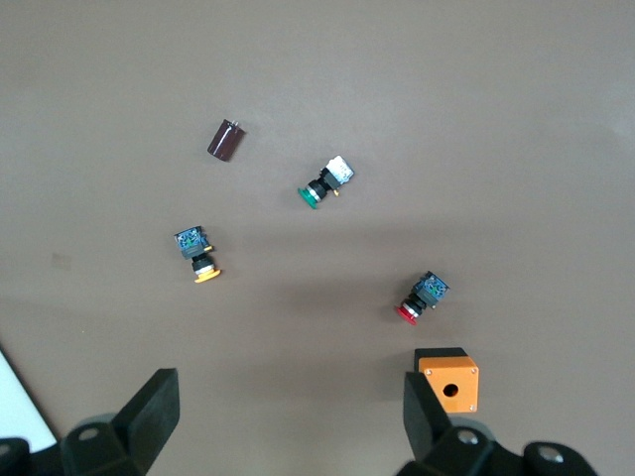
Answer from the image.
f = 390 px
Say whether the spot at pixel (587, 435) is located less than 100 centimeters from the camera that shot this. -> yes
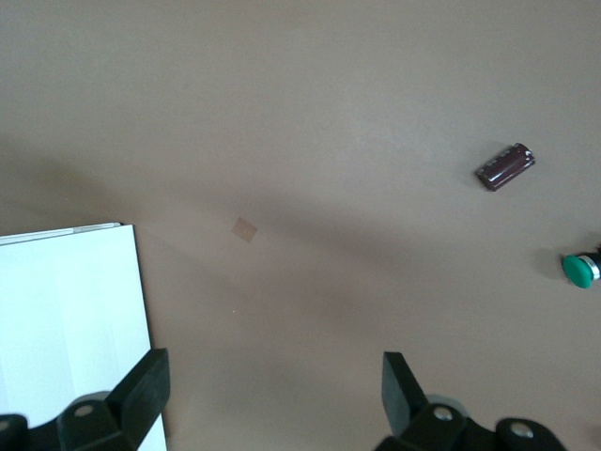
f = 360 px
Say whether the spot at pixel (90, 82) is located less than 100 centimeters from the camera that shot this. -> yes
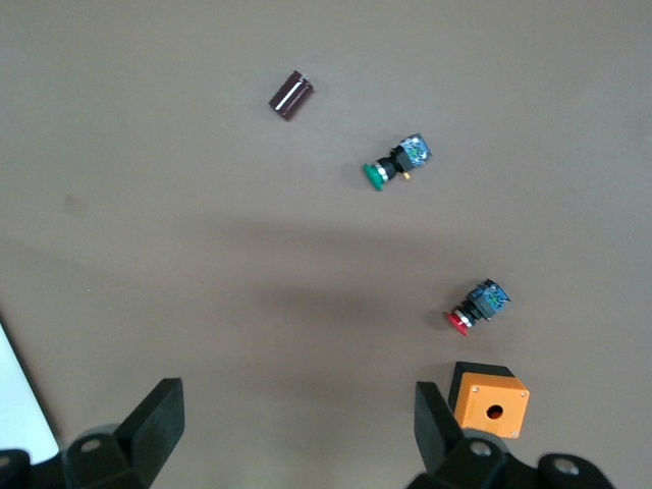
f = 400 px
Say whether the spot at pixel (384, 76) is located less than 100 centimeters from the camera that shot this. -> yes
